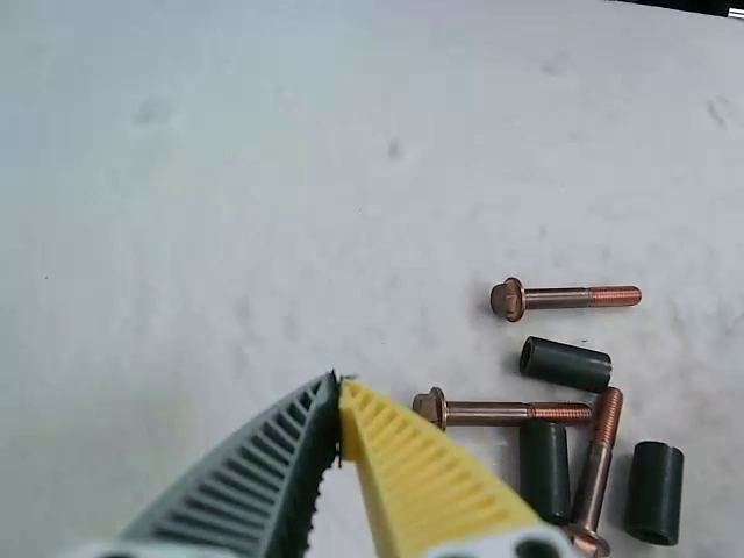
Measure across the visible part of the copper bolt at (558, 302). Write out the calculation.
Physical size: about 6.0 cm
Endpoints: (490, 297), (611, 306)
Size in the image = sqrt((611 - 490)^2 + (306 - 297)^2) = 121 px
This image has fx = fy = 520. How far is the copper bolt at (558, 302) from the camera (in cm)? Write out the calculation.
Distance = focal length * physical size / size in the image = 520 * 6.0 / 121 = 25.8 cm
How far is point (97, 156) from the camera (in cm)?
31.2
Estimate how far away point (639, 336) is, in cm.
25.7
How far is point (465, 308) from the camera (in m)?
0.26
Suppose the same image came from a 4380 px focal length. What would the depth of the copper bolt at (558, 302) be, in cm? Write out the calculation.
Distance = focal length * physical size / size in the image = 4380 * 6.0 / 121 = 217.2 cm
